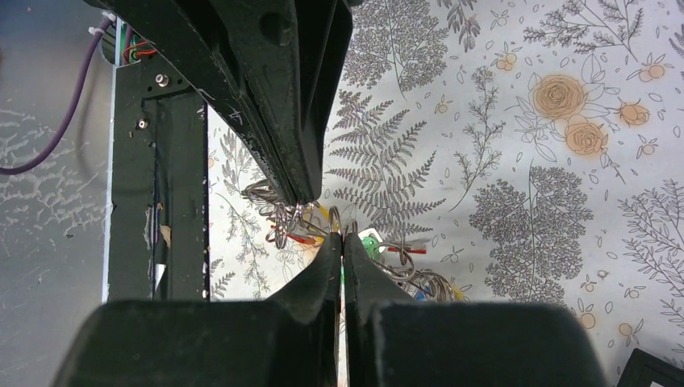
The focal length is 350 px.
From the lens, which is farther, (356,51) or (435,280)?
(356,51)

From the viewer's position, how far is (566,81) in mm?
289

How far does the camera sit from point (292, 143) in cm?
12.5

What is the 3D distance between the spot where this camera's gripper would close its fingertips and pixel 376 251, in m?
0.163

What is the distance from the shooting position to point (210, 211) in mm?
357

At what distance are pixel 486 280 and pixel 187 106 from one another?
0.350 meters

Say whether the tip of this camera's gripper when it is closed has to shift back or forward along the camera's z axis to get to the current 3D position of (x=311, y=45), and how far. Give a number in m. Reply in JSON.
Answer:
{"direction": "back", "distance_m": 0.026}

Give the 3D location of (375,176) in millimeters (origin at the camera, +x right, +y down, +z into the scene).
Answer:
(27, -19, 318)

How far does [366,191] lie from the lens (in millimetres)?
318

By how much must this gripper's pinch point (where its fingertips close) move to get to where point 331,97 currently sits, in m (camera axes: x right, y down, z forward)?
(-0.005, -0.061, -0.002)

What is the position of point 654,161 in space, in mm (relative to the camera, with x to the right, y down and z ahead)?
(237, -27, 264)

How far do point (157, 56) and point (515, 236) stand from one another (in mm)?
417

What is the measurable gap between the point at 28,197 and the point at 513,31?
56.9 centimetres

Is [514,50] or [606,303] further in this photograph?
[514,50]

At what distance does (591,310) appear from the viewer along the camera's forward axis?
26.0 centimetres

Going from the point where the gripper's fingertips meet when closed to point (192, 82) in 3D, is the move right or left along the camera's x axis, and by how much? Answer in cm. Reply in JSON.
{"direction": "left", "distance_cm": 4.7}

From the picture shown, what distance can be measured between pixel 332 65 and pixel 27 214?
477mm

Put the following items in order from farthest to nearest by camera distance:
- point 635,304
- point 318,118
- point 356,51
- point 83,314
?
1. point 83,314
2. point 356,51
3. point 635,304
4. point 318,118

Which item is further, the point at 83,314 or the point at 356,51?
the point at 83,314

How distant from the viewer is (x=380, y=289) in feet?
0.280

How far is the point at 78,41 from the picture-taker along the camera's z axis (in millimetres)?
443

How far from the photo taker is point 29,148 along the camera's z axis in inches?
17.13

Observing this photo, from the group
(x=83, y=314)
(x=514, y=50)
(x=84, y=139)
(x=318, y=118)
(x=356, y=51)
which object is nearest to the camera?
(x=318, y=118)

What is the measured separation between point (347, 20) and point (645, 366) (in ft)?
0.936

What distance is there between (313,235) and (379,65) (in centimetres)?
17.3

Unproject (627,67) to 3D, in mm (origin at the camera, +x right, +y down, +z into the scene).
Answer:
(228, -105, 278)

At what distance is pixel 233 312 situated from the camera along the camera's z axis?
0.111 feet
